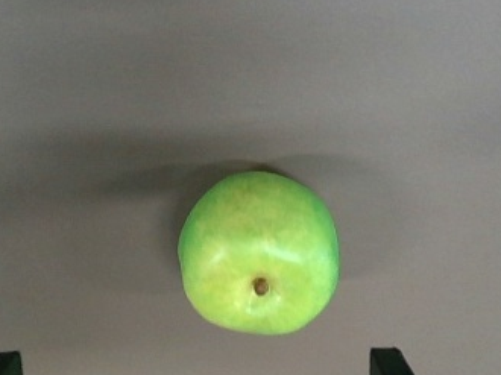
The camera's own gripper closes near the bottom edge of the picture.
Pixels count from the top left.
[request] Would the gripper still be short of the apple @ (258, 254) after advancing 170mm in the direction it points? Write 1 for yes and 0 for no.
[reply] 0
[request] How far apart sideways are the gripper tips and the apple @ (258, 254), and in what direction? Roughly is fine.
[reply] right: 1in
